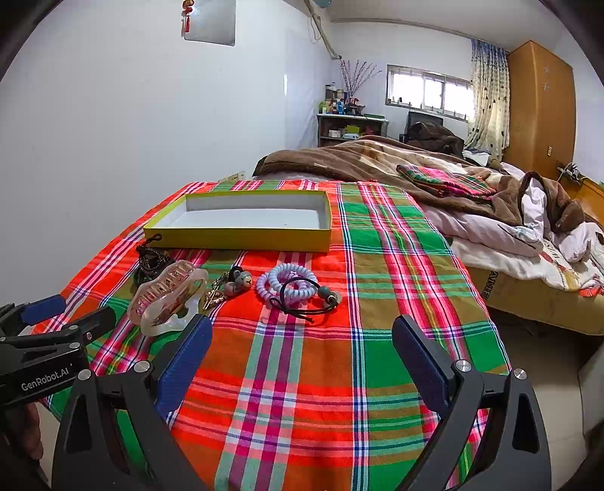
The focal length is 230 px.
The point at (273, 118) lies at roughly 1.54 m from the camera.
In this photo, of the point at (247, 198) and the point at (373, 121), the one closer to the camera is the point at (247, 198).
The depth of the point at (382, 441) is 0.11 m.
